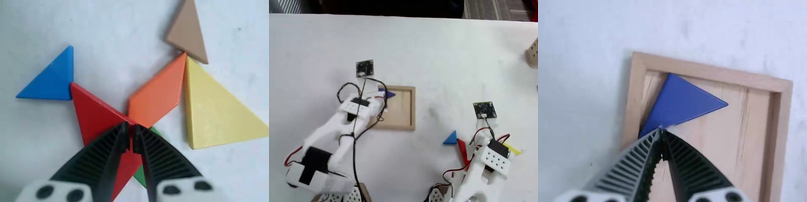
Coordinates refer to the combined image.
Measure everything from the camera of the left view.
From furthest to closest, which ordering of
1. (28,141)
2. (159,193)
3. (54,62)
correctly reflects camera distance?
1. (28,141)
2. (54,62)
3. (159,193)

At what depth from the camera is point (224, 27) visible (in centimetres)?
12.4

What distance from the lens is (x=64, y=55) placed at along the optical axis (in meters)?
0.11

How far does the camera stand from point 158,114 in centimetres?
12.8

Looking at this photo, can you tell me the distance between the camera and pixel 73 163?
0.293 ft

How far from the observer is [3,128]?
0.422 ft

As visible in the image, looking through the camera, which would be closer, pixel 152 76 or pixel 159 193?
pixel 159 193

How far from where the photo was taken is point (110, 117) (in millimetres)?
121

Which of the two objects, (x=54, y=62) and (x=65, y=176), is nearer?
(x=65, y=176)

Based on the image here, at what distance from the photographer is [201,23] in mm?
122

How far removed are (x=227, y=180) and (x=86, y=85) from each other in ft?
0.45

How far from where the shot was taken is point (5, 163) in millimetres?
136

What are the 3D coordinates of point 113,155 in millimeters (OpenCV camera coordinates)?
(-13, 28, 96)

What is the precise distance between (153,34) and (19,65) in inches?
3.41

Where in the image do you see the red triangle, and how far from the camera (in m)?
(94, 114), 0.120 m

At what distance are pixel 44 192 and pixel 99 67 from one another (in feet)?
0.26

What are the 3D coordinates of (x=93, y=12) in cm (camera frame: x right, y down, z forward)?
(-2.8, -5.3, 11.5)

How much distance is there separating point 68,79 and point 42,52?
0.081 ft
